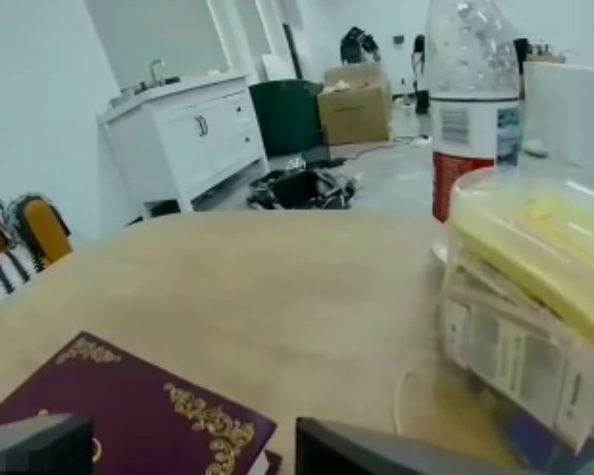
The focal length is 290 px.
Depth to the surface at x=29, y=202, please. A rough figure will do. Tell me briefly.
I'd estimate 0.7 m.
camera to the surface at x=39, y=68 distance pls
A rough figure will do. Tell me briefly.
About 1.1 m.
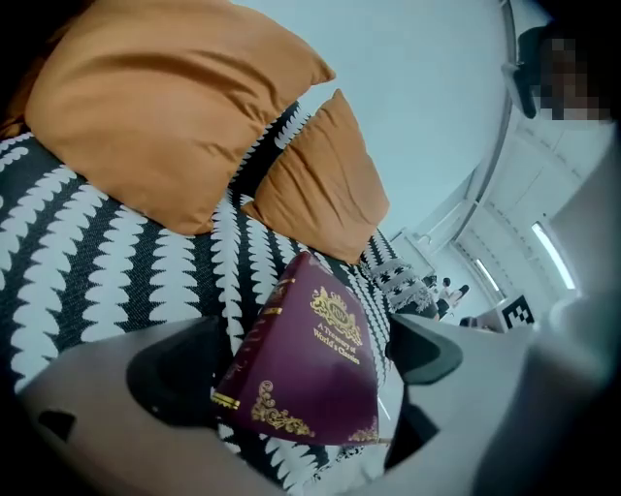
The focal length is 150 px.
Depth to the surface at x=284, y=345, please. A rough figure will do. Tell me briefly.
I'd estimate 0.1 m.
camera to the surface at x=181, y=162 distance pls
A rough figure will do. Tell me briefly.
About 0.1 m.
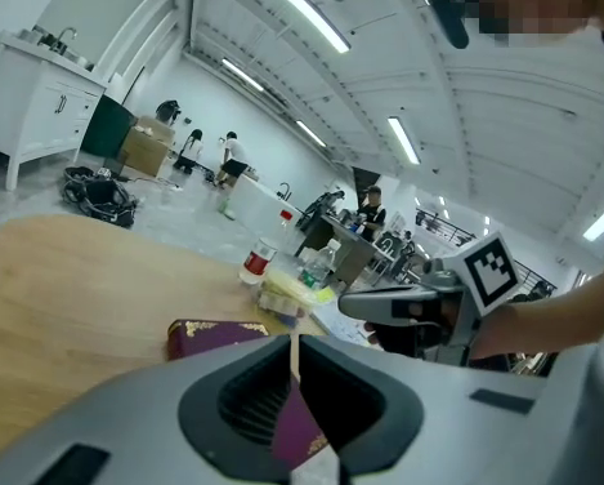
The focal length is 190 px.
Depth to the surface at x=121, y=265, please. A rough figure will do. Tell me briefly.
I'd estimate 0.3 m.
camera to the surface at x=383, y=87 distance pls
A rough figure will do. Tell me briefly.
About 2.3 m.
